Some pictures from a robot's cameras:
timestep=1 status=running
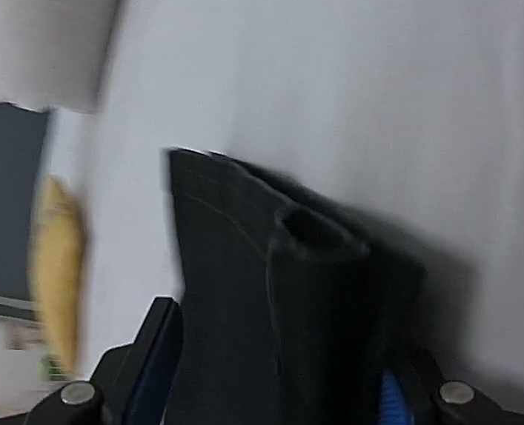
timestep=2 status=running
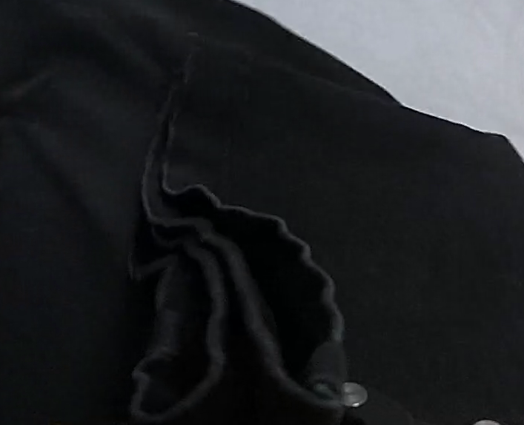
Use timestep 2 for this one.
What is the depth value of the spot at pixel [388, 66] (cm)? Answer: 31.0cm
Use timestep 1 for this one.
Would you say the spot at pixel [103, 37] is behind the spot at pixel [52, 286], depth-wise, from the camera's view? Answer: no
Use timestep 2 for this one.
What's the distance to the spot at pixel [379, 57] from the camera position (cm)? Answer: 31.2cm
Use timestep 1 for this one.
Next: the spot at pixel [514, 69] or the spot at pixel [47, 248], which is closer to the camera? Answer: the spot at pixel [514, 69]
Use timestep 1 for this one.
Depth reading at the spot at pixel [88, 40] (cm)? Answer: 87.4cm
